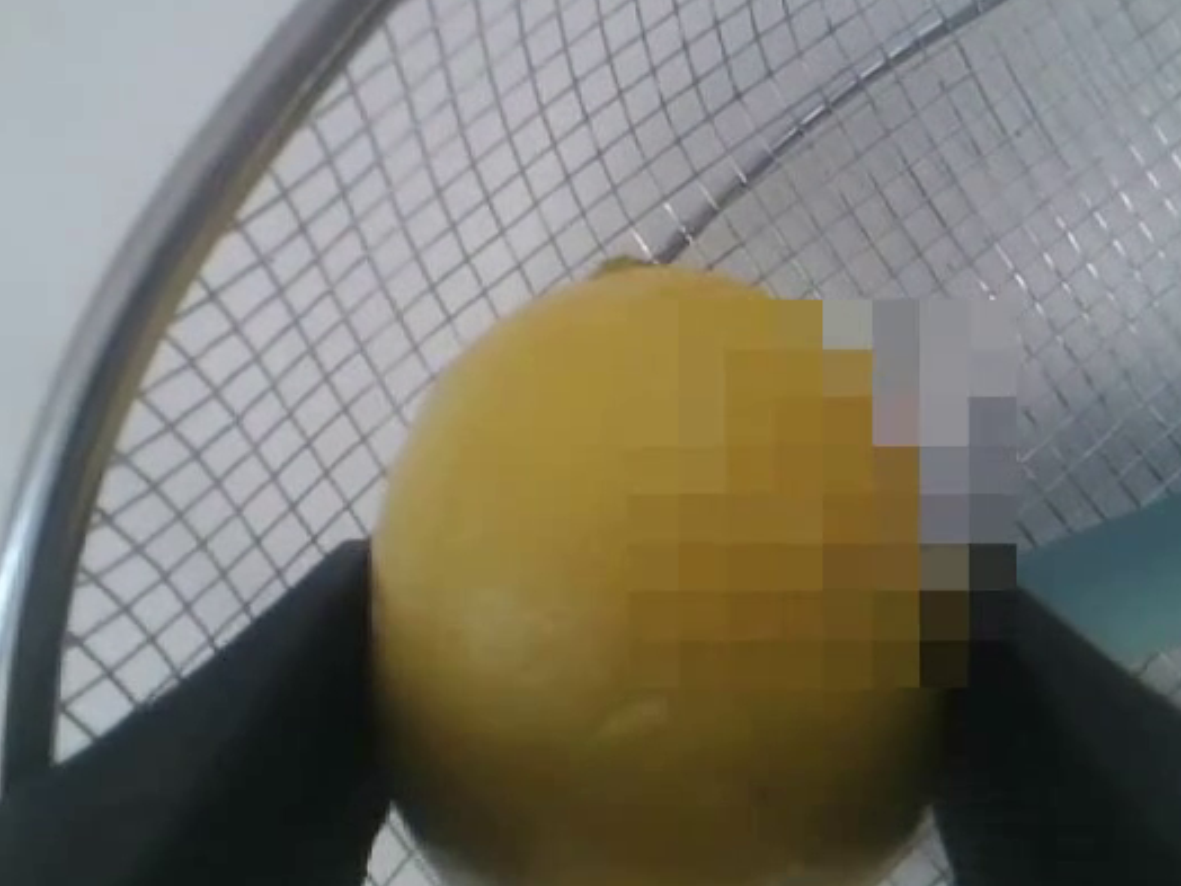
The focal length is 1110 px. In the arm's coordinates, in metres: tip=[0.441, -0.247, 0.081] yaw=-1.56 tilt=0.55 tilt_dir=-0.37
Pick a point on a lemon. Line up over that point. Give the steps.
Lemon: at (620, 578)
Going straight down, the gripper lands at: (653, 618)
Error right in the picture ≈ -0.010 m
Error up in the picture ≈ 0.006 m
Picture right, in the arm's axes = (cos(yaw), sin(yaw)) = (cos(-1.56), sin(-1.56)) = (0.011, -1.000)
Picture up, in the arm's axes = (-sin(yaw), cos(yaw)) = (1.000, 0.011)
Move = error right * picture right + error up * picture up = -0.010 * (0.011, -1.000) + 0.006 * (1.000, 0.011) = (0.006, 0.010) m
Goal = tip + move = (0.441, -0.247) + (0.006, 0.010) = (0.447, -0.237) m
Length of the move = sqrt(0.006^2 + 0.010^2) = 0.012 m
Lined up to begin with (within 0.02 m)? 0.012 < 0.02, so yes
